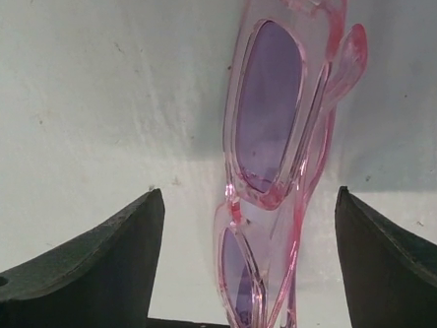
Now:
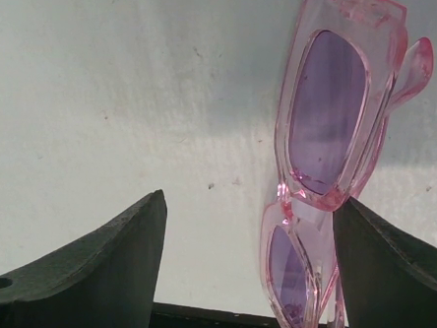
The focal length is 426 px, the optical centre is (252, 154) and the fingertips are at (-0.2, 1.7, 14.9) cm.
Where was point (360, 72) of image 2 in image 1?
[298, 63]
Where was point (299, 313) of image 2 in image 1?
[251, 320]
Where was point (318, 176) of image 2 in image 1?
[262, 173]
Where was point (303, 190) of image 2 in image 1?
[247, 189]
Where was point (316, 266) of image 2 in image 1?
[262, 269]
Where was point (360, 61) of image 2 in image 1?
[298, 51]
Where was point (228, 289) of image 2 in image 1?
[183, 296]
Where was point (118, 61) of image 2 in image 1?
[44, 63]
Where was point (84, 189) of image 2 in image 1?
[29, 199]
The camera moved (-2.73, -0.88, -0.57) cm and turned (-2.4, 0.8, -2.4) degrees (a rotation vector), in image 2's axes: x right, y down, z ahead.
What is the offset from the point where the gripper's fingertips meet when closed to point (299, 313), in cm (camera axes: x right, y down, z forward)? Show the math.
Same point in image 1: (251, 320)
Lens distortion: small
With the camera's turn undone = (251, 320) rotated by (2.4, -0.8, 2.4) degrees = (239, 299)
Disparity in x = 239 - 299 = -60 px
Pixels from centre = 239 - 252 = -13 px
Depth = (focal length × move right - pixels from centre × move ahead) / disparity = (426 × (-2.73) - (-13) × (-0.57)) / (-60) = (-1162.98 - 7.41) / (-60) = -1170.39 / (-60) = 19.5 cm
Right of the camera = (x - centre x) × depth / focal length = (299 - 252) × 19.5 / 426 = 2.2 cm
Down from the camera = (y - centre y) × depth / focal length = (313 - 154) × 19.5 / 426 = 7.3 cm
Offset = (right, down, depth) - fingertips = (2.2, 7.3, 19.5) - (-0.2, 1.7, 14.9) = (2.4, 5.6, 4.6) cm
Would the fingertips close on that exact spot? no
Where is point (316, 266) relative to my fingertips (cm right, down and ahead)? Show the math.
Same point in image 1: (262, 269)
Lens distortion: small
With the camera's turn undone = (262, 269) rotated by (2.4, -0.8, 2.4) degrees = (252, 250)
Disparity in x = 252 - 316 = -64 px
Pixels from centre = 252 - 252 = 0 px
Depth = (focal length × move right - pixels from centre × move ahead) / disparity = (426 × (-2.73) - 0 × (-0.57)) / (-64) = (-1162.98 - 0) / (-64) = -1162.98 / (-64) = 18.2 cm
Right of the camera = (x - centre x) × depth / focal length = (316 - 252) × 18.2 / 426 = 2.7 cm
Down from the camera = (y - centre y) × depth / focal length = (266 - 154) × 18.2 / 426 = 4.8 cm
Offset = (right, down, depth) - fingertips = (2.7, 4.8, 18.2) - (-0.2, 1.7, 14.9) = (2.9, 3.1, 3.3) cm
Would the fingertips close on that exact spot? no
